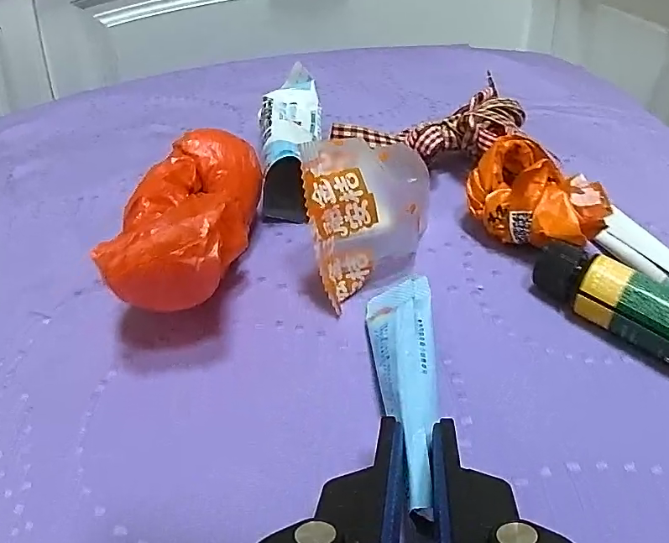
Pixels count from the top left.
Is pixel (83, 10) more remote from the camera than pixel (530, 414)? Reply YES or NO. YES.
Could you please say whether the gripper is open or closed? Nearly closed, around a slim packet.
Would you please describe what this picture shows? A gripper with dark jaws is at a light blue packet on a purple-covered surface, with an orange-red plastic bundle, a clear and orange wrapper, a checked ribbon, a crumpled orange wrapper and a green and yellow item with a black cap around it.
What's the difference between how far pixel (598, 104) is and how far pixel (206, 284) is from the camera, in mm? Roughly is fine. Roughly 179 mm.
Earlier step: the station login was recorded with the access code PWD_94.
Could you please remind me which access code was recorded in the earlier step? The access code was PWD_94.
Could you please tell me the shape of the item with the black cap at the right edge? It is roughly cylindrical, like a small bottle or tube.
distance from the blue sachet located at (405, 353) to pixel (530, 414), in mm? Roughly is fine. Roughly 43 mm.
